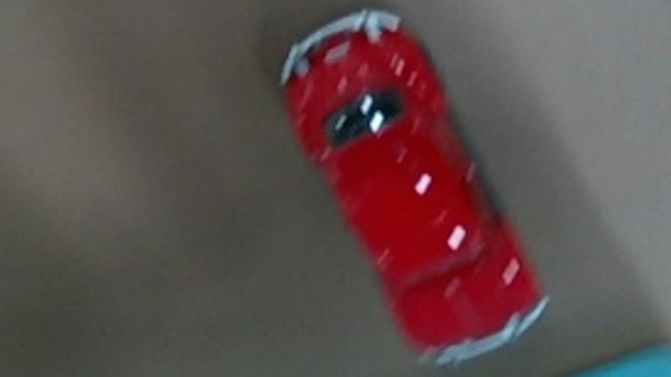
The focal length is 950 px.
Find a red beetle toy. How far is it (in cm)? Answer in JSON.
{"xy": [373, 123], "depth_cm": 26.9}
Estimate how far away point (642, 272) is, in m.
0.31
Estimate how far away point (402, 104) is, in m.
0.27
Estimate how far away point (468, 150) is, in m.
0.31
